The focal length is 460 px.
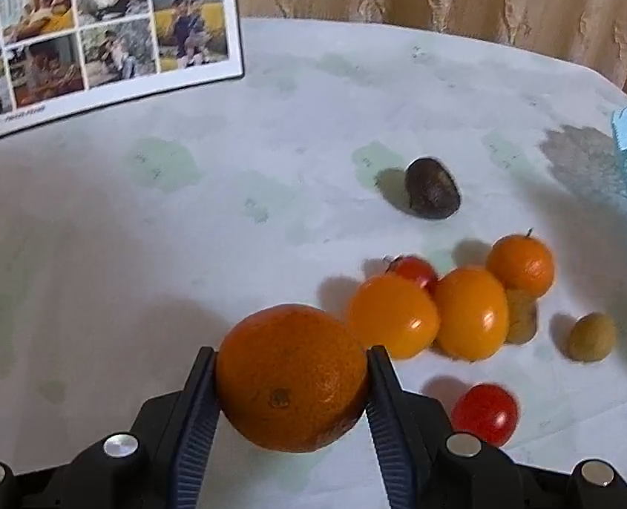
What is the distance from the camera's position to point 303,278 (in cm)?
23.8

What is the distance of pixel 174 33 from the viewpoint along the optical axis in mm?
356

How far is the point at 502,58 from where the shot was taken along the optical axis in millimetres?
540

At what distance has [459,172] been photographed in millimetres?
329

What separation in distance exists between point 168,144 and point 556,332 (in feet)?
0.939

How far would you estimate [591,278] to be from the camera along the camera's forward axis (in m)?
0.262

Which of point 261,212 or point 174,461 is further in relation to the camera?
point 261,212

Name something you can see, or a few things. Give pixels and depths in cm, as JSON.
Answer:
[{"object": "photo card", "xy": [73, 47], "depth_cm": 31.2}, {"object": "greenish-brown fruit", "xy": [592, 337], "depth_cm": 20.6}, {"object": "red tomato", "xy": [484, 413], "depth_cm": 16.8}]

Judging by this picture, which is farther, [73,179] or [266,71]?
[266,71]

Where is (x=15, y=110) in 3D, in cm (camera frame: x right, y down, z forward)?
(-24.5, -11.8, 30.4)

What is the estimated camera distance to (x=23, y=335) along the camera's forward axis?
188 millimetres

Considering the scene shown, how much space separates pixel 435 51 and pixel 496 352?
1.419 ft

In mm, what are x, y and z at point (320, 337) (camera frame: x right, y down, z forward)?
(2, 20, 107)

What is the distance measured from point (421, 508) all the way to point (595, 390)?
0.193 metres

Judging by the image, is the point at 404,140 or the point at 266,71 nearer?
the point at 404,140

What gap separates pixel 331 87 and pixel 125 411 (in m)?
0.339

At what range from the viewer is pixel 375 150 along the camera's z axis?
0.338 metres

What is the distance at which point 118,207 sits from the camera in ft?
0.856
